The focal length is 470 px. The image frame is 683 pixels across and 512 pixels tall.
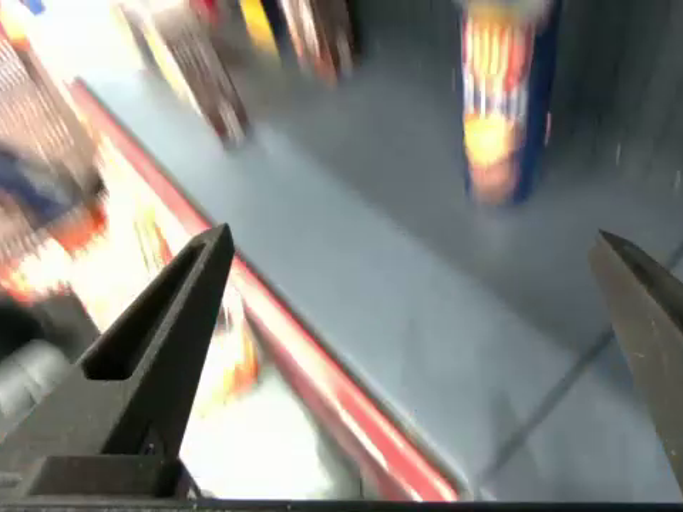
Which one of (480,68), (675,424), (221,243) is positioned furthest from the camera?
(480,68)

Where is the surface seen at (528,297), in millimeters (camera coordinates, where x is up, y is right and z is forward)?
(-35, 154, 368)

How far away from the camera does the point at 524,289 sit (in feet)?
1.224

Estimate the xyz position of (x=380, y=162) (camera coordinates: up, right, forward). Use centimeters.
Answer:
(10.2, 4.4, 50.7)

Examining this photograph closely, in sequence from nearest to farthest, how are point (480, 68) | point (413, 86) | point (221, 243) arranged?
point (221, 243), point (480, 68), point (413, 86)

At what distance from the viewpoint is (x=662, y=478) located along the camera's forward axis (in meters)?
0.274

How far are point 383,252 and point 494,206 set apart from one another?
0.114 m

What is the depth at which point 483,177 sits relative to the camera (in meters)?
0.365

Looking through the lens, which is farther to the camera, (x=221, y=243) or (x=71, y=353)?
(x=71, y=353)

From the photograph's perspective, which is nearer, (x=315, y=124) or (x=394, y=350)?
(x=394, y=350)

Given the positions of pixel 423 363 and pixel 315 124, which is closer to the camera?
pixel 423 363

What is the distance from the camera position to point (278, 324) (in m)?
0.420

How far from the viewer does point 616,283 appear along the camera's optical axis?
104mm

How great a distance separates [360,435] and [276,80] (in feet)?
1.618

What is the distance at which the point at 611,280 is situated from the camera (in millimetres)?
106

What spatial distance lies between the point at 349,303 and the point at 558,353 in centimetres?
17.5

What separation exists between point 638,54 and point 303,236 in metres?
0.318

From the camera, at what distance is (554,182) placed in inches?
16.73

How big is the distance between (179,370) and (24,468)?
0.030m

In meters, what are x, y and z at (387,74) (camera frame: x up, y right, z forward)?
(0.227, 0.059, 0.578)

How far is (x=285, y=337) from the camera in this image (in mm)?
413

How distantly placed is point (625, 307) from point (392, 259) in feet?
1.068

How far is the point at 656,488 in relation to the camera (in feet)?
0.892
